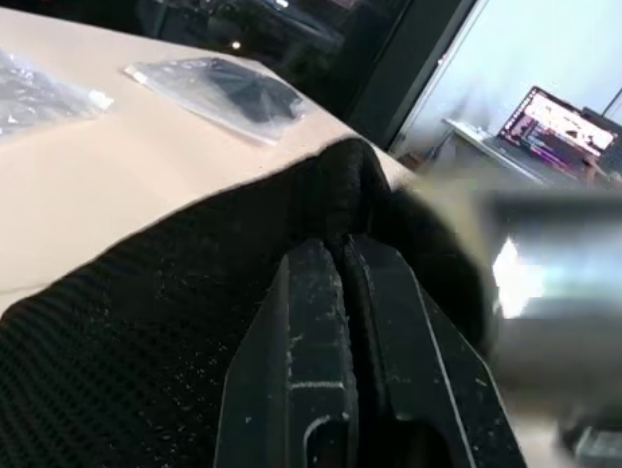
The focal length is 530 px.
Tell me how far into the scene the spot at pixel (126, 136) sits, measured from the camera. (in inches)
About 16.9 inches.
Tell me how far into the scene the spot at pixel (22, 97) sits, measured from the camera. (in inches)
About 15.4 inches.
Tell me how far into the scene the spot at pixel (0, 350) sits, measured from the camera. (in inches)
About 6.6 inches.
Tell me how far into the scene the spot at pixel (216, 241) sits, measured from the camera. (in inches)
About 4.8 inches.
Tell me how far into the scene the spot at pixel (102, 440) sits, measured from the camera. (in inches)
About 4.1 inches.
Tell me how far into the scene the spot at pixel (391, 335) sits, measured from the camera. (in inches)
About 2.6 inches.
